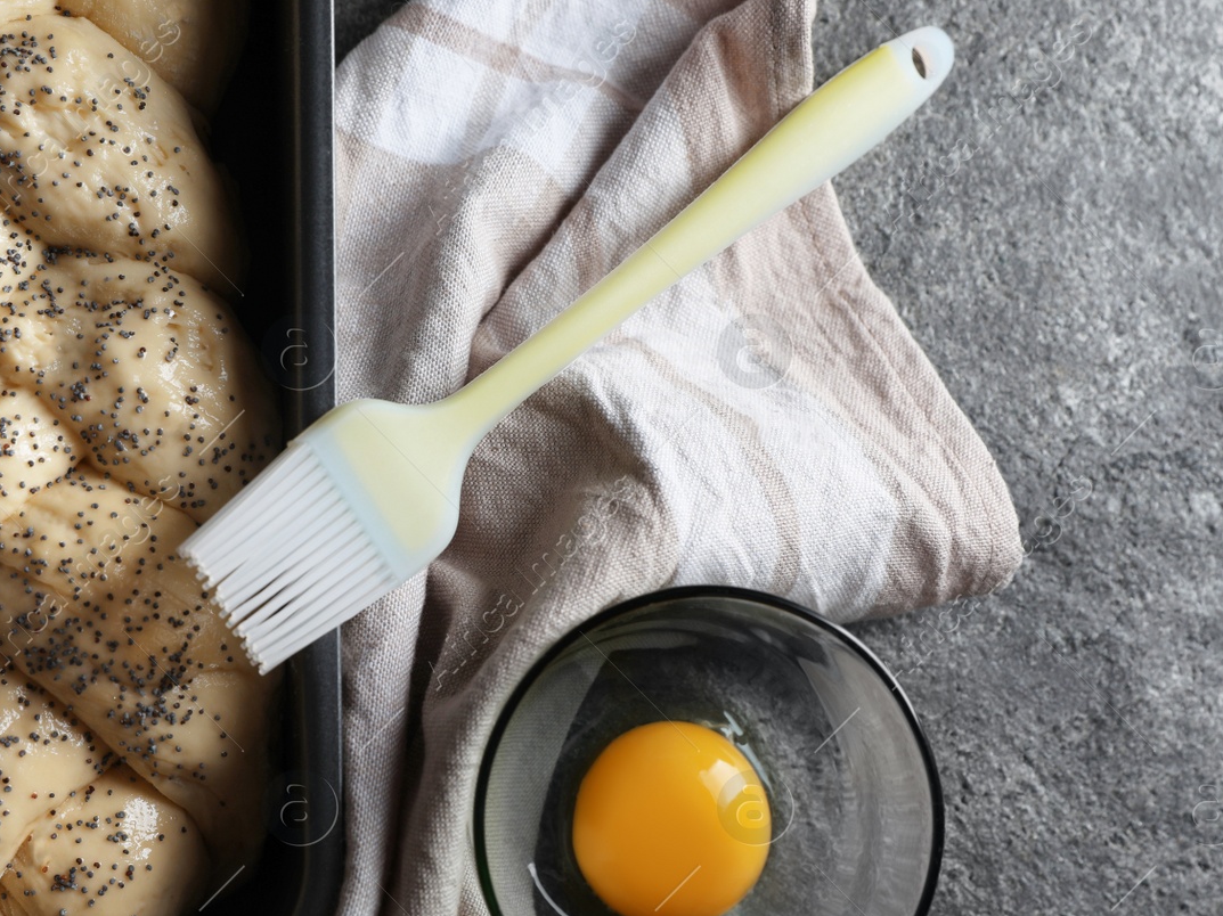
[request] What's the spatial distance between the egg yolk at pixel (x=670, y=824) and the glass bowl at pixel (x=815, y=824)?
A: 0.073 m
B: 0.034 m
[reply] B
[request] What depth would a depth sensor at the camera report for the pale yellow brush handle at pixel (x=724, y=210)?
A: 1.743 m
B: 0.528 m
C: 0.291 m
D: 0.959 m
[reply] C
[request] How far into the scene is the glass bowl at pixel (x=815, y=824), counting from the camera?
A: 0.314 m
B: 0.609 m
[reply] A
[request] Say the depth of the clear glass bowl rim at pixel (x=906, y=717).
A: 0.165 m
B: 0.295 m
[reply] B
